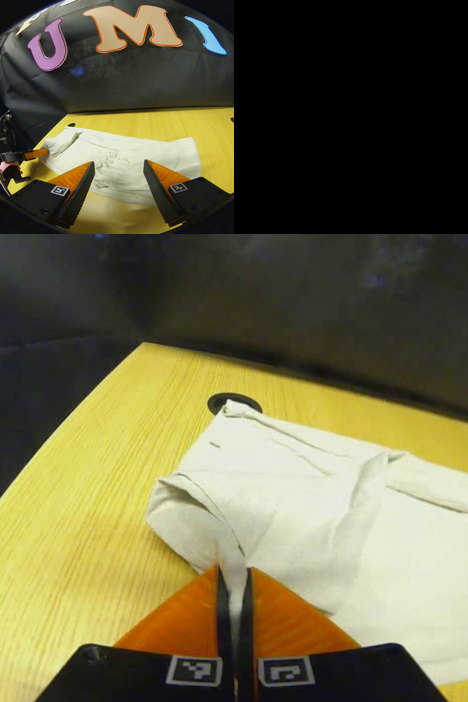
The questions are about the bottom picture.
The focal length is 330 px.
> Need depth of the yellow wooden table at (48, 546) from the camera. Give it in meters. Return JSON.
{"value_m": 0.108}
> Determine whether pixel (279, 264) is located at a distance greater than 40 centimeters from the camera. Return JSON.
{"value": false}
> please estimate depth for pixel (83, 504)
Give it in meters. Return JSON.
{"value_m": 0.125}
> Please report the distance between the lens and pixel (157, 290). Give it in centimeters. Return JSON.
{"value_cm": 18.3}
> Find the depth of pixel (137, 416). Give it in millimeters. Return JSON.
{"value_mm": 176}
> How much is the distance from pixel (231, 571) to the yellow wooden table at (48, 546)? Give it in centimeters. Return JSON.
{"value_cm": 7.2}
